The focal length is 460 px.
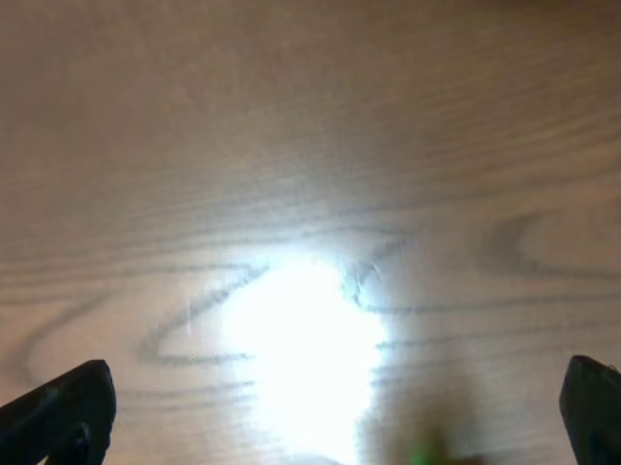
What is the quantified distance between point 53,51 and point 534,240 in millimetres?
296

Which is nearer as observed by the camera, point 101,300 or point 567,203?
point 567,203

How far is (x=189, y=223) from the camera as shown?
11.03 inches

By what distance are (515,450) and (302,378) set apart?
0.15 m

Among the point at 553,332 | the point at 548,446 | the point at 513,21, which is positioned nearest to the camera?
the point at 513,21

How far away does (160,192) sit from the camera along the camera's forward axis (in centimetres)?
27.6

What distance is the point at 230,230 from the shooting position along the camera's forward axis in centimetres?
27.9

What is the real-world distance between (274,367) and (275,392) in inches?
0.76

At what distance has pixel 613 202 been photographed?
0.25 meters

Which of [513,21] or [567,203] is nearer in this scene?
[513,21]

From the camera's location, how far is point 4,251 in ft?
0.98

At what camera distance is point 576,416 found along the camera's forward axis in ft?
0.28

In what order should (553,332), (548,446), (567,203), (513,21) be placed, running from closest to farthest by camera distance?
(513,21) → (567,203) → (553,332) → (548,446)

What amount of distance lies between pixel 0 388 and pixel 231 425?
6.49 inches

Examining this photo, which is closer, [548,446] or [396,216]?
[396,216]

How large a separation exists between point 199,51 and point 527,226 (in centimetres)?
21.2

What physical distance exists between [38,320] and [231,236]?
0.15 m

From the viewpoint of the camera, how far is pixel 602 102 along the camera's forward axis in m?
0.24

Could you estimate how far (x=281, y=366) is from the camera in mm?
302

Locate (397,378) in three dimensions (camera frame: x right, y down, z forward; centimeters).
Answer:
(5.7, 9.6, 29.6)

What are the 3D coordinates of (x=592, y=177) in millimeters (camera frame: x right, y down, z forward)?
(160, -31, 249)

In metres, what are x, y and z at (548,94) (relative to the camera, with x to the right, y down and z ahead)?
(0.130, -0.075, 0.239)

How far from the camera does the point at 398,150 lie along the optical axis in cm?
25.6
